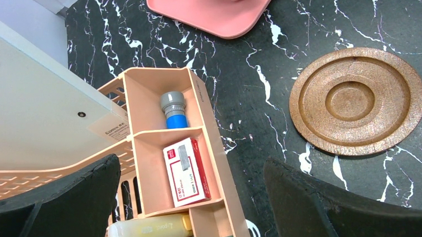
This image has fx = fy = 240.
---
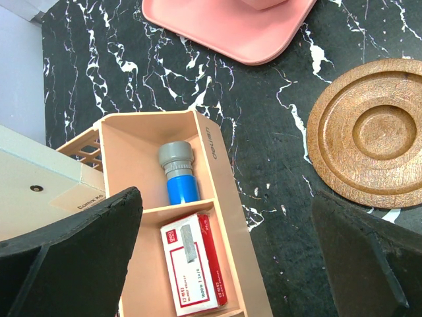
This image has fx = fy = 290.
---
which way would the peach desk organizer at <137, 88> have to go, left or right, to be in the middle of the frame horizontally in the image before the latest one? right
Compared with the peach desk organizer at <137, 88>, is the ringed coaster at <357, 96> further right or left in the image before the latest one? right
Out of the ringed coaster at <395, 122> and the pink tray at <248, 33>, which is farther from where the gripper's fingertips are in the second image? pink tray
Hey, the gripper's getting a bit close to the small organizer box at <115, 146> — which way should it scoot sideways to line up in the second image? left
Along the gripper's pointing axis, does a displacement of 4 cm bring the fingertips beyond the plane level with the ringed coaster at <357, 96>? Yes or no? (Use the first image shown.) No.
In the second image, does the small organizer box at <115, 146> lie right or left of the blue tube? left
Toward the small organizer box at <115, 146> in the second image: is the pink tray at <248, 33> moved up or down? down
